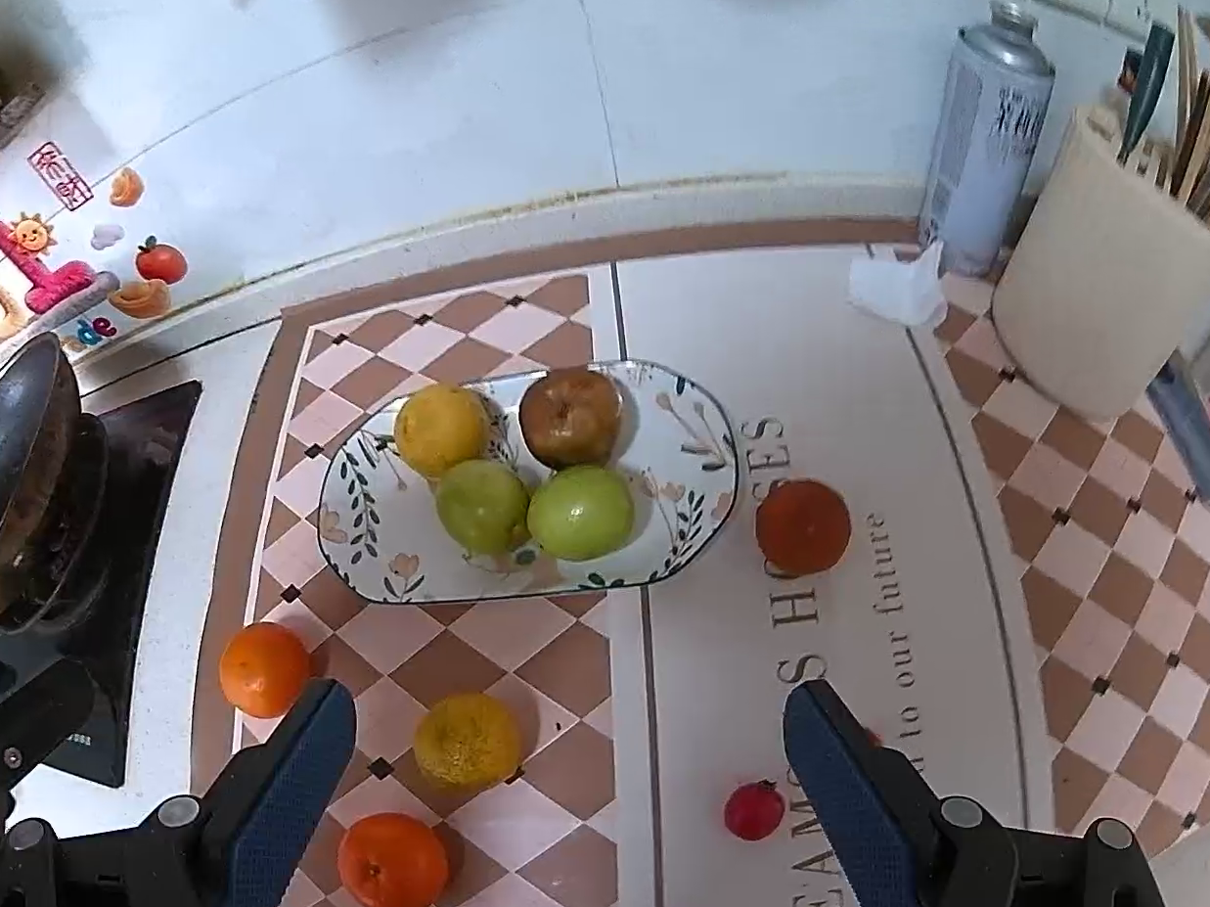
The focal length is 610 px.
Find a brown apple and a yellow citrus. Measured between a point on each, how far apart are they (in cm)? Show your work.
Brown apple: pixel (568, 416), depth ≈ 34.7 cm
Yellow citrus: pixel (465, 743), depth ≈ 29.0 cm
Offset across the image ≈ 18.1 cm
Depth offset = 34.7 - 29.0 = 5.7 cm
Total distance = √(offset across the image² + depth offset²) = √(18.1² + 5.7²) = 19.0 cm
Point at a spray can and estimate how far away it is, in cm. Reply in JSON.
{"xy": [960, 207], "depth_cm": 36.1}
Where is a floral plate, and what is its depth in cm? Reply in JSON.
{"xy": [383, 539], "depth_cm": 40.1}
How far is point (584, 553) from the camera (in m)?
0.34
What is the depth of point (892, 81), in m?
0.33
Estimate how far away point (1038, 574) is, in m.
0.31
